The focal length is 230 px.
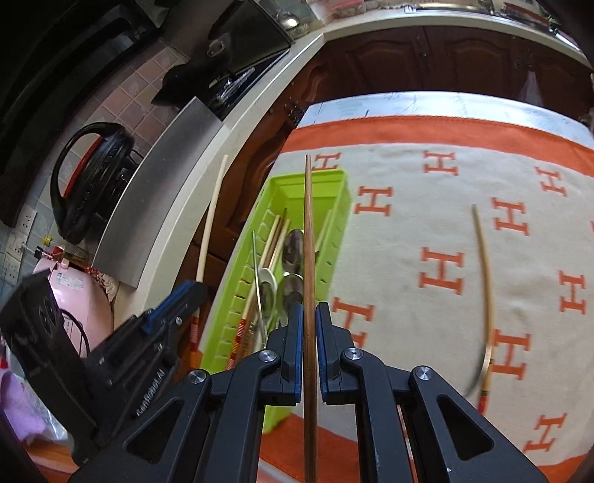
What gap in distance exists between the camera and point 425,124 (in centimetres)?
28.2

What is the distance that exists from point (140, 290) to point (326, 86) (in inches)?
30.27

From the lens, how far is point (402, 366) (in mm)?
184

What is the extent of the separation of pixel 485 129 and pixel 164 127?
100.4 centimetres

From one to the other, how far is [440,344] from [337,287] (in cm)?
12.7

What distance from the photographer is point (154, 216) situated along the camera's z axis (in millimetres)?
308

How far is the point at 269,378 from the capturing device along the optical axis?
0.07 metres

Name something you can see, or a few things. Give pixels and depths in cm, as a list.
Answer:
- dark wooden chopstick [308, 223]: 15.4 cm
- orange-bordered cloth [408, 230]: 23.6 cm

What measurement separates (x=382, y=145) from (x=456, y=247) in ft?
0.62

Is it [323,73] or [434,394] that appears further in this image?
[323,73]

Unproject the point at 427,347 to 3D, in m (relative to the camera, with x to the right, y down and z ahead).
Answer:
(0.113, 0.088, 0.181)

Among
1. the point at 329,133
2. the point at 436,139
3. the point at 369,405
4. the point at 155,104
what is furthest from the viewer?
the point at 155,104

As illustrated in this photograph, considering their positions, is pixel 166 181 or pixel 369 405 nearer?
pixel 369 405

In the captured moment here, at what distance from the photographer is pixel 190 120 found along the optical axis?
0.33 m

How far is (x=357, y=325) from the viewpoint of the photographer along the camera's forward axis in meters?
0.22

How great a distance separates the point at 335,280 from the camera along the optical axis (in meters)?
0.26

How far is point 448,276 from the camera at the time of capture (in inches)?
7.75

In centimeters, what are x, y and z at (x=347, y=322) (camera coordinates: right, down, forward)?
(4.2, 7.1, 22.9)
